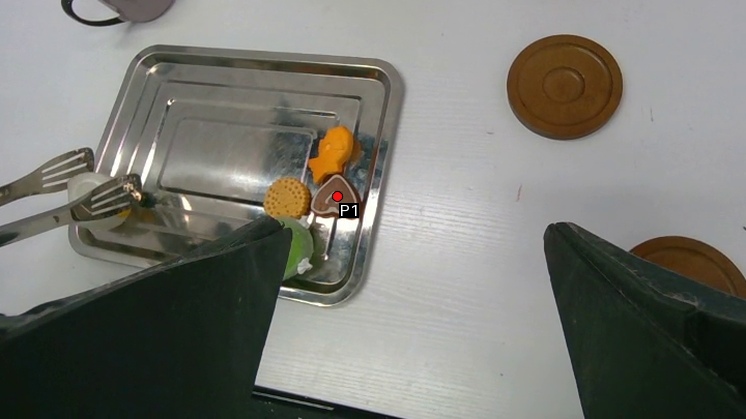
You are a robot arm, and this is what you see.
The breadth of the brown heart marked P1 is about 47 mm.
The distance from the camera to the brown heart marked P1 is 444 mm.
